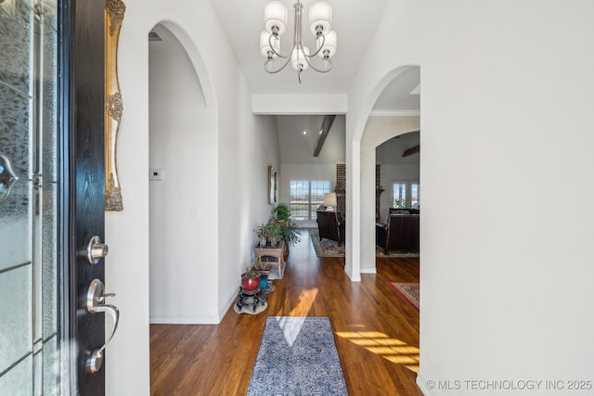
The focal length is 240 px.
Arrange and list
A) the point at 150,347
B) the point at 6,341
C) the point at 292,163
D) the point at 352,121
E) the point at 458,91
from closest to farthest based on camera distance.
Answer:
the point at 6,341, the point at 458,91, the point at 150,347, the point at 352,121, the point at 292,163

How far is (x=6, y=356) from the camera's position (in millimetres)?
514

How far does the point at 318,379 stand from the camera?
165 cm

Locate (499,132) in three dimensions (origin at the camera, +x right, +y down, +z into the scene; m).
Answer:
(0.82, -0.27, 0.99)

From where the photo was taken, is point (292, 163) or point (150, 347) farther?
point (292, 163)

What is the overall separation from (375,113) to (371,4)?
190cm

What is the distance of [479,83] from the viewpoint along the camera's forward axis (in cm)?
110

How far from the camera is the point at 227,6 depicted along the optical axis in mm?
2193

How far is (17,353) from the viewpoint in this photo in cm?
53

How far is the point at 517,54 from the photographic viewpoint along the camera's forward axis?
35.8 inches

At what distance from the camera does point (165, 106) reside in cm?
237

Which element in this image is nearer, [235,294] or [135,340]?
[135,340]

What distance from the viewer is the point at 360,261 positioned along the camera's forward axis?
13.1 feet

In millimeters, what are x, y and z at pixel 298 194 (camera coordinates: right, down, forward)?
(56, -149, 9805)

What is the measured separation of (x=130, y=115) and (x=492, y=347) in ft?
6.23

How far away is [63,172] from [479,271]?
1543 mm

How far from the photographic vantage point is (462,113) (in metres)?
1.22

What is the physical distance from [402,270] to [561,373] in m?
3.55

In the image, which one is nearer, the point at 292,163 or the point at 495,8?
the point at 495,8

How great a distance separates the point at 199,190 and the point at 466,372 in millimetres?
2314

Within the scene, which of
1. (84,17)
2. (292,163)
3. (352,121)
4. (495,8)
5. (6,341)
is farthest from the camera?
(292,163)

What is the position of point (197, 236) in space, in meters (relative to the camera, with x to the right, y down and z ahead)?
(-0.96, 0.37, 2.35)

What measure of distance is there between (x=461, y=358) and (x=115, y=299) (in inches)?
65.4
